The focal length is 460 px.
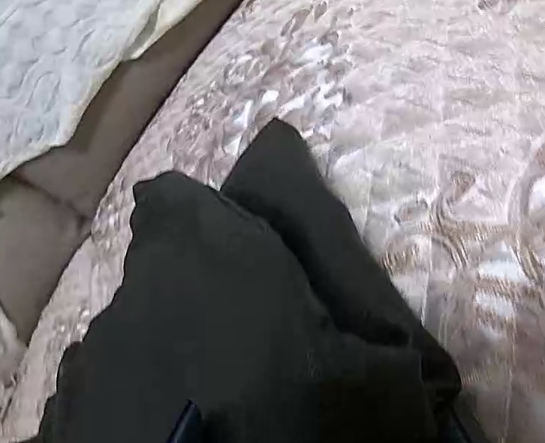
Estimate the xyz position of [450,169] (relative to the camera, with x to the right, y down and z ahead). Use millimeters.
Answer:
(59, -19, 148)

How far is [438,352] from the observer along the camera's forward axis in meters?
0.111

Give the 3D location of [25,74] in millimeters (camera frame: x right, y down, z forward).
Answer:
(-311, -194, 505)

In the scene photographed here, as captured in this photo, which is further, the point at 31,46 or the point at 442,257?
the point at 31,46

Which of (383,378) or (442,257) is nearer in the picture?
(383,378)

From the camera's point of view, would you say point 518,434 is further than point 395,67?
No

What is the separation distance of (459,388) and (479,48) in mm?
134

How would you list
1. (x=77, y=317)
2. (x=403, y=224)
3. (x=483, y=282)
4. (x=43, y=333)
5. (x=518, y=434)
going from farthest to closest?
(x=43, y=333) > (x=77, y=317) > (x=403, y=224) > (x=483, y=282) > (x=518, y=434)

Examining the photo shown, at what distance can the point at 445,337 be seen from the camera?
12.0 centimetres

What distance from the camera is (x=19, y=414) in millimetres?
523

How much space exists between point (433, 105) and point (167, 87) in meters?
0.440

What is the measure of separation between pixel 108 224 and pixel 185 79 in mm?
190

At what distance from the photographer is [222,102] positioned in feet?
1.200

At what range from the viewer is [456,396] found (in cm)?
10.0

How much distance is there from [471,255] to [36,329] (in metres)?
0.652

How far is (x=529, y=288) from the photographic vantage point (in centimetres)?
10.6

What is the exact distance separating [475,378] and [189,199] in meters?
0.148

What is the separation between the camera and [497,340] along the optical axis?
0.107m

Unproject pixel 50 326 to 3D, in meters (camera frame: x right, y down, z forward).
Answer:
(-0.298, 0.129, 0.553)

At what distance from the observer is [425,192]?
0.497ft

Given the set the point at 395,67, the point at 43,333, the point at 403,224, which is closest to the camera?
the point at 403,224

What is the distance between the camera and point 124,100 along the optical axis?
1.759 ft

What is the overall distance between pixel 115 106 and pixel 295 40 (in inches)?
11.96
